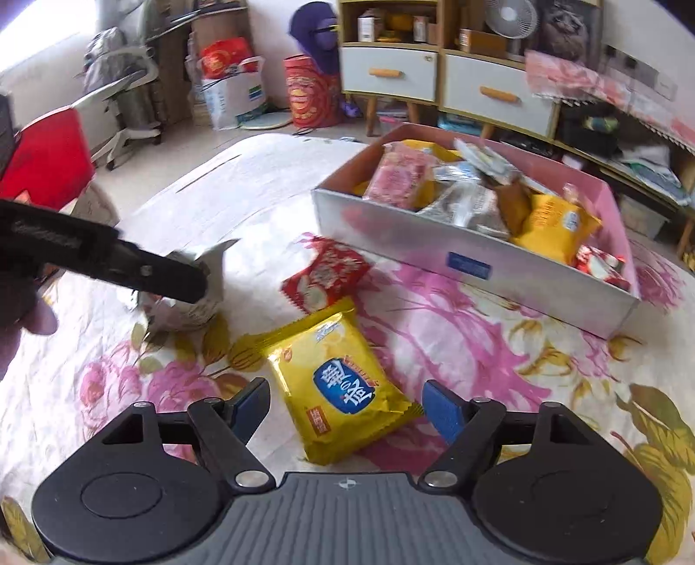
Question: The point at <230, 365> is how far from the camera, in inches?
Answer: 7.6 in.

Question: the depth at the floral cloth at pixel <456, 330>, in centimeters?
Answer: 19.5 cm.

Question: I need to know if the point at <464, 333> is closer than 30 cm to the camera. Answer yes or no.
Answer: Yes.

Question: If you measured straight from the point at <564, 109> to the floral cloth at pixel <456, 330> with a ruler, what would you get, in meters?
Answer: 0.949 m.

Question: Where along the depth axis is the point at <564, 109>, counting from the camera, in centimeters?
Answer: 65.9 cm.

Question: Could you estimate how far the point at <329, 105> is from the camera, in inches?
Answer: 47.5 in.

